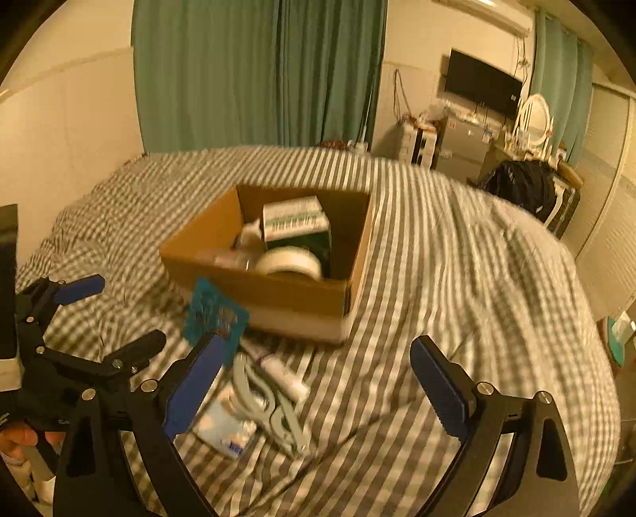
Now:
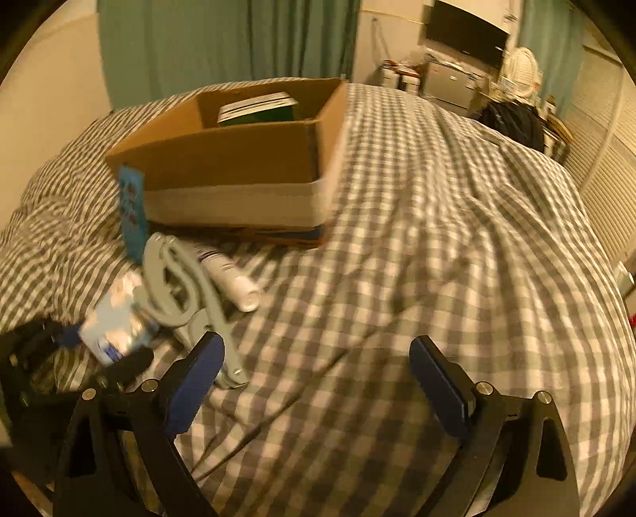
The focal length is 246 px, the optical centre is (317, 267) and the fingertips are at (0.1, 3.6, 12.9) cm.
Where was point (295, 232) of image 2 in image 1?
[326, 341]
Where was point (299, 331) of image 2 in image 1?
[327, 415]
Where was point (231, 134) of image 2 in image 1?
[285, 284]
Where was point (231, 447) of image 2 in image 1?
[275, 492]
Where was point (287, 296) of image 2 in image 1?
[318, 389]
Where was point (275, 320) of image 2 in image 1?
[310, 406]
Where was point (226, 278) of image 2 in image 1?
[285, 380]
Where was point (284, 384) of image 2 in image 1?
[315, 450]
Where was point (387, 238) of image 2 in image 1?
[393, 349]
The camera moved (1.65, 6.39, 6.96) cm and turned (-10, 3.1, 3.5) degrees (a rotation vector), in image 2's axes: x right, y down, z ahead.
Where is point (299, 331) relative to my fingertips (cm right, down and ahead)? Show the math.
In image 1: (327, 415)
Lens distortion: too large to triangulate
Depth by eye ≈ 16.5 cm
Right of the camera ≈ -1.2 cm
Down from the camera ≈ 4.5 cm
Offset = (right, down, depth) − fingertips = (-1.2, 4.5, 16.5) − (0.1, 3.6, 12.9) = (-1.3, 0.9, 3.6) cm
Between the fingers? no
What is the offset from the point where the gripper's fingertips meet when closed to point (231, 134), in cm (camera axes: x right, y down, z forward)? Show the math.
In image 1: (285, 284)
Lens distortion: too large to triangulate
Depth by eye ≈ 13.2 cm
Right of the camera ≈ -5.4 cm
Down from the camera ≈ -8.4 cm
Offset = (right, down, depth) − fingertips = (-5.4, -8.4, 13.2) − (0.1, 3.6, 12.9) = (-5.5, -12.0, 0.3) cm
Between the fingers? no
